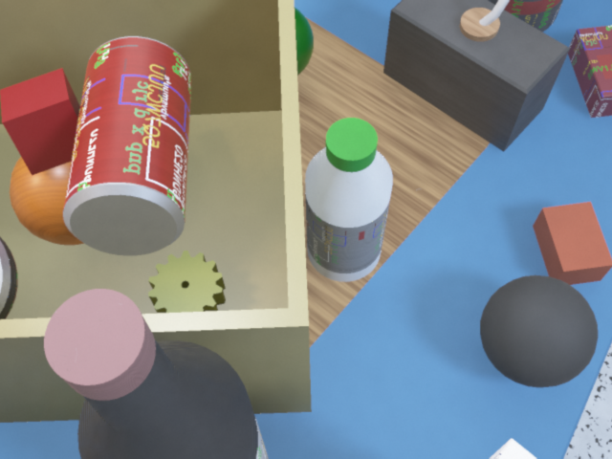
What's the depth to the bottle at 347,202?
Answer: 45.6cm
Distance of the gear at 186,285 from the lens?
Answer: 53.5cm
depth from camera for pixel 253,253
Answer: 56.0cm
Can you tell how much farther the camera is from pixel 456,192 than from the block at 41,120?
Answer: 15.1cm
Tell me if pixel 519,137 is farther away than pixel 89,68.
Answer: Yes
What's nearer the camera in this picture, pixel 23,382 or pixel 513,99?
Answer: Pixel 23,382
